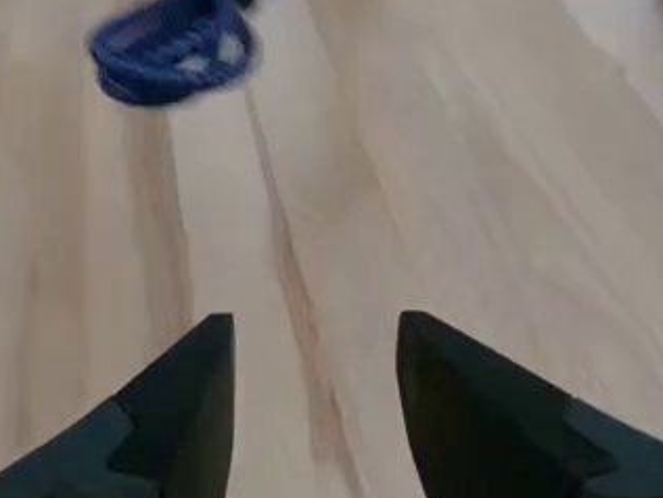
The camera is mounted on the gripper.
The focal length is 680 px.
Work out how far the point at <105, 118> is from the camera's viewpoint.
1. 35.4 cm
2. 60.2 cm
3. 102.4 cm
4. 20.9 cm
1. 35.4 cm
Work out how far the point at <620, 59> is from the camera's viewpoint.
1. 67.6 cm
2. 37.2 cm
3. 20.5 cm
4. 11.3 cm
2. 37.2 cm
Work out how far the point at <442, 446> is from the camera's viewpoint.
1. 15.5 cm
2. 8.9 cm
2. 8.9 cm
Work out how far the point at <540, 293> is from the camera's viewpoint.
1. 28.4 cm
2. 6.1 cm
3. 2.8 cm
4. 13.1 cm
1. 28.4 cm
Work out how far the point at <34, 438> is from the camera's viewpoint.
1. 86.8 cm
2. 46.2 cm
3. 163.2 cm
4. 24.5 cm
4. 24.5 cm
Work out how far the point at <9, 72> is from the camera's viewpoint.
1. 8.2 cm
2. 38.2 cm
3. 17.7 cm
2. 38.2 cm
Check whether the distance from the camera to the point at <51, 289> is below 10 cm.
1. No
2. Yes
1. No
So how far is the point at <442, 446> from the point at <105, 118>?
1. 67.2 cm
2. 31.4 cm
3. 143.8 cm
2. 31.4 cm
